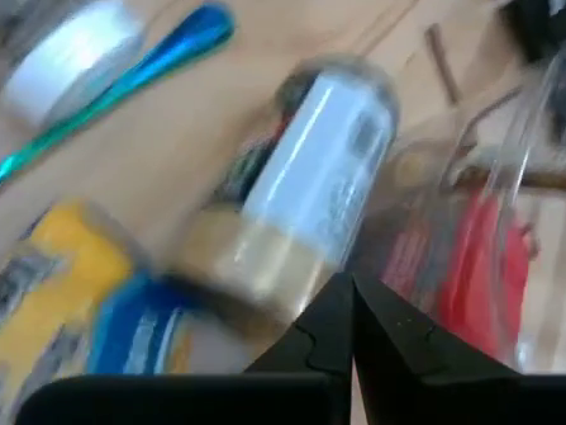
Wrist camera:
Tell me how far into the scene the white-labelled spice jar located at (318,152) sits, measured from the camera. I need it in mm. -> 143 mm
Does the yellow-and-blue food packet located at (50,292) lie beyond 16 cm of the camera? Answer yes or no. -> no
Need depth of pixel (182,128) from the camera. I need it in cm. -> 17.8 cm
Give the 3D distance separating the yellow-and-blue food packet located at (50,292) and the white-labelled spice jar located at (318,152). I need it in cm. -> 9.1 cm
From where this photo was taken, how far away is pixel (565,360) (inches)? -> 14.9 in
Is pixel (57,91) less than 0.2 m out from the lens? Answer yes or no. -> yes
